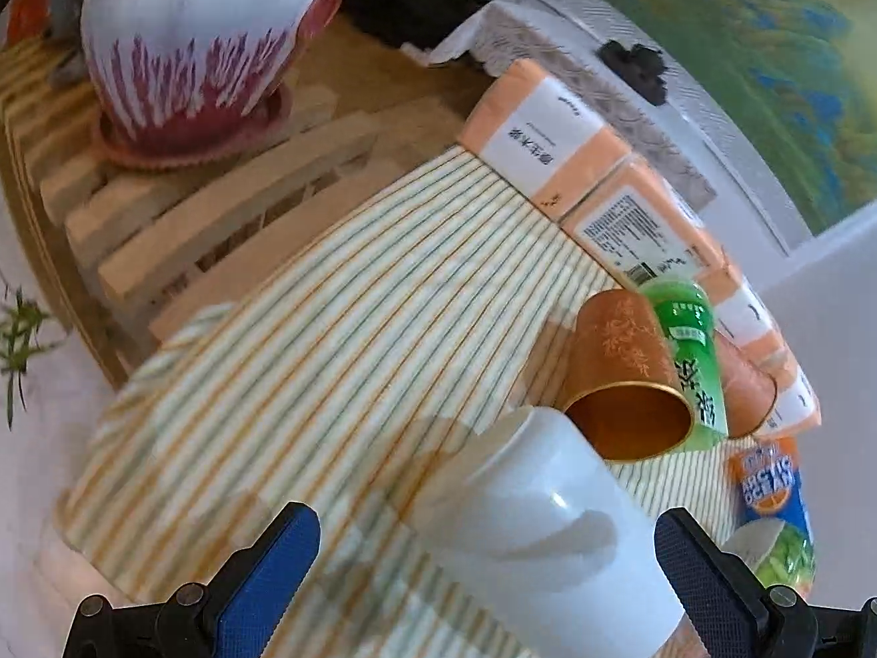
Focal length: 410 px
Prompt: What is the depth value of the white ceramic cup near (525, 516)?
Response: Estimated at 12.1 centimeters.

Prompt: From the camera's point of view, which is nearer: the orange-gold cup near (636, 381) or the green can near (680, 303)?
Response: That would be the orange-gold cup.

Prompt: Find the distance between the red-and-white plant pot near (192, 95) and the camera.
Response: 12.4 centimeters.

